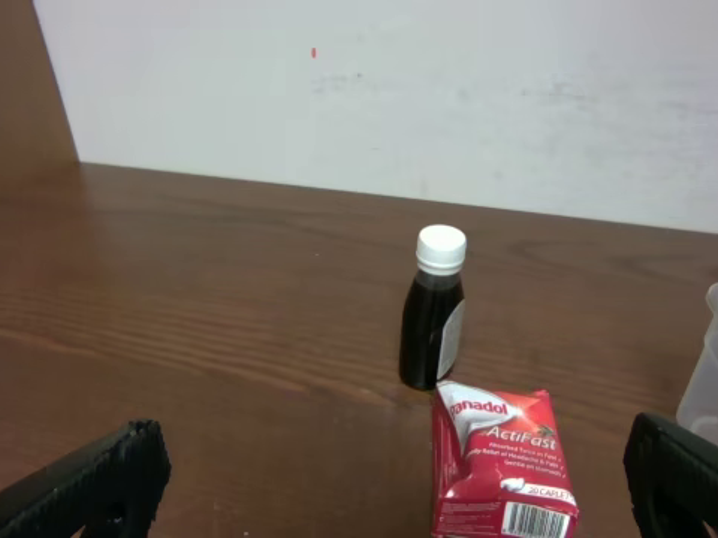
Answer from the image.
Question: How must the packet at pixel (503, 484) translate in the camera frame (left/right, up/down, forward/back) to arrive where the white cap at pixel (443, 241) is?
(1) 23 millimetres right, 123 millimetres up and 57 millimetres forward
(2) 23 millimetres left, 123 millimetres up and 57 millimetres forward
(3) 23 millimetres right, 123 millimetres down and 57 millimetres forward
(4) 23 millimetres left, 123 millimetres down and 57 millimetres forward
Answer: 2

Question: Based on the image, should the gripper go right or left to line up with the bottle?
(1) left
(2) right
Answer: 2

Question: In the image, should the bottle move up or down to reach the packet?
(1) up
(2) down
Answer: 2

